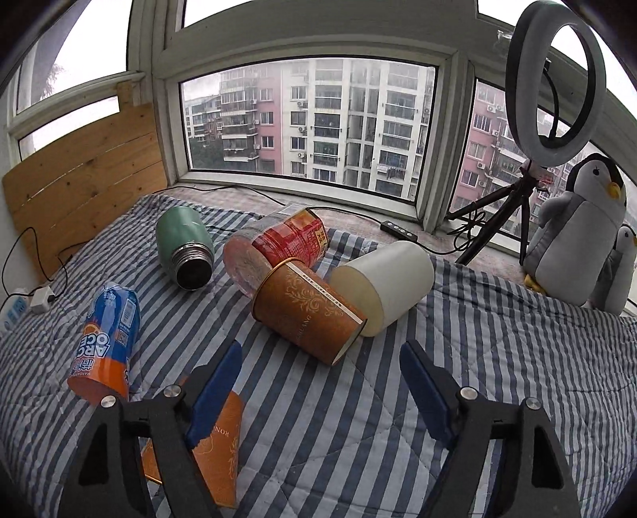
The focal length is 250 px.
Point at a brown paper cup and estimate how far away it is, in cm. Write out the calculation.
Pixel: (295, 303)
Opposite edges: (264, 279), (349, 346)
Size in the image = √((349 - 264)² + (346 - 279)²) = 108 px
Physical size ≈ 8.9 cm
Distance = focal length · physical size / size in the image = 250 · 8.9 / 108 = 20.6 cm
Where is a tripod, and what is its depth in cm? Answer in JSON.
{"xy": [518, 193], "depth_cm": 26.2}
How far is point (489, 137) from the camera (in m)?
0.310
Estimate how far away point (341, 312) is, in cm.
19.2
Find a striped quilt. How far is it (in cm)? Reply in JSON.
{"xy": [337, 441], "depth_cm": 16.0}
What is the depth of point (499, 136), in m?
0.300
